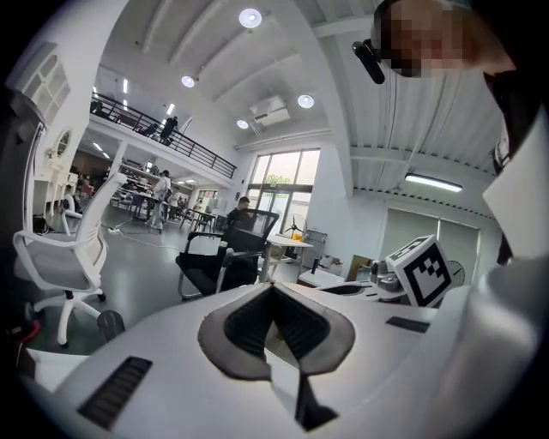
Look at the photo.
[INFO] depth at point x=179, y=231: 3.2 m
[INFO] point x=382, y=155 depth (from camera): 1.6 m
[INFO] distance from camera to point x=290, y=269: 2.9 m
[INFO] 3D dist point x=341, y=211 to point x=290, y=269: 2.2 m
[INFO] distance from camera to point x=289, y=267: 3.0 m
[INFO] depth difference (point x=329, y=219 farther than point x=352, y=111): 2.4 m
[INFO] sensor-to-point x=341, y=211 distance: 3.5 m
